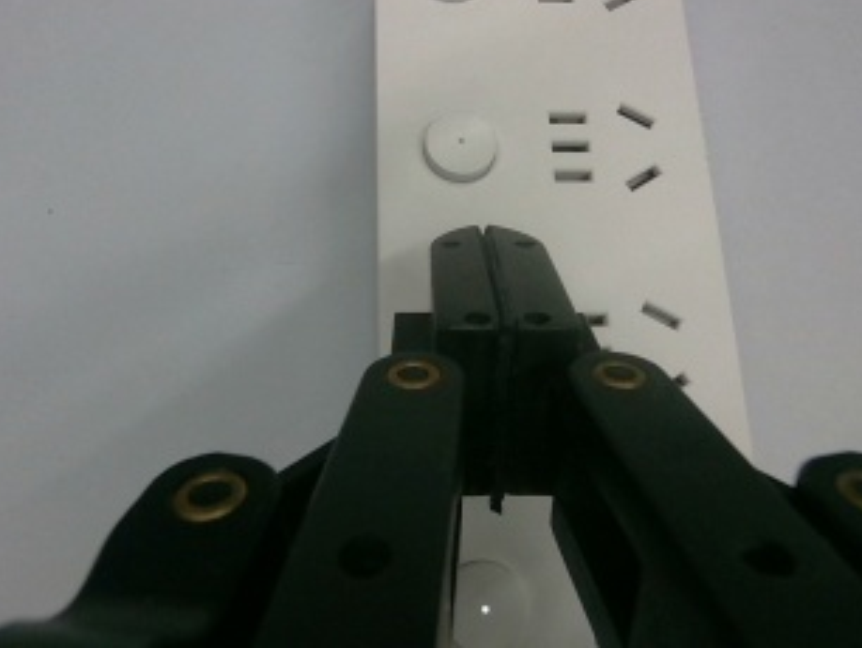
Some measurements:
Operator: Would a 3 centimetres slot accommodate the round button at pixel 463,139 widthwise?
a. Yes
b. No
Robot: a
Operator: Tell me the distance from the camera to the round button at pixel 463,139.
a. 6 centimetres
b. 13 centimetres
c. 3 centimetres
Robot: b
